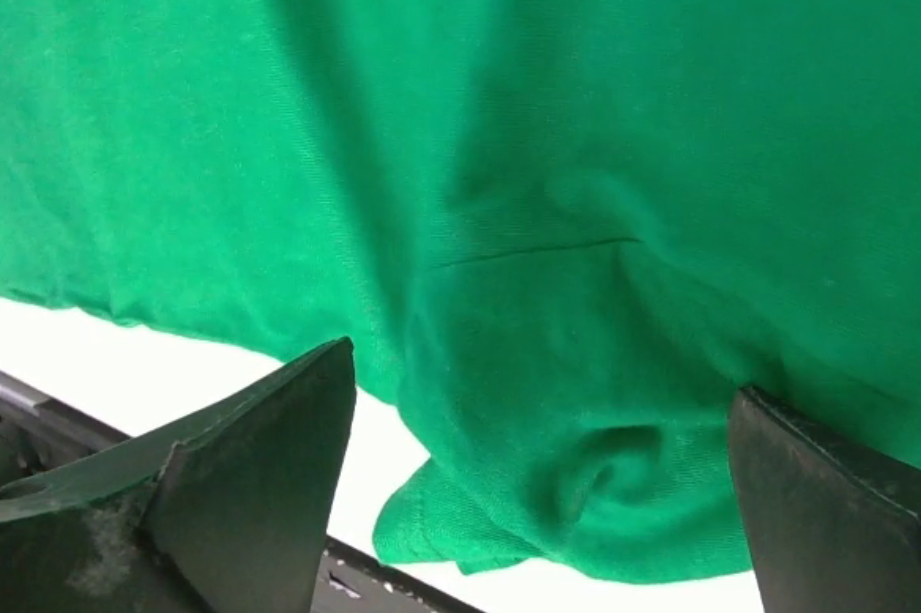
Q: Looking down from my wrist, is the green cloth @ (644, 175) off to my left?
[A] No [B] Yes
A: A
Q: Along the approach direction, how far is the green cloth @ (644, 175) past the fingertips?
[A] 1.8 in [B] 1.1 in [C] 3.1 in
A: B
